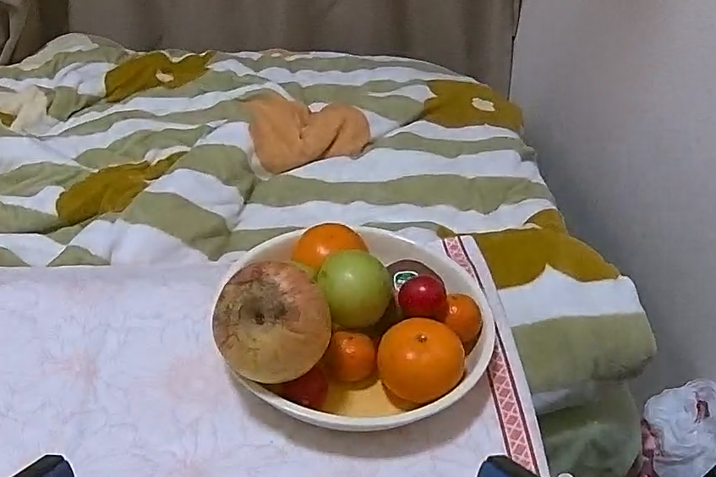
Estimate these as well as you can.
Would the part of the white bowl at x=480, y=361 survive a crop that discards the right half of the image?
no
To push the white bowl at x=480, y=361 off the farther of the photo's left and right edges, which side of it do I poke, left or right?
right
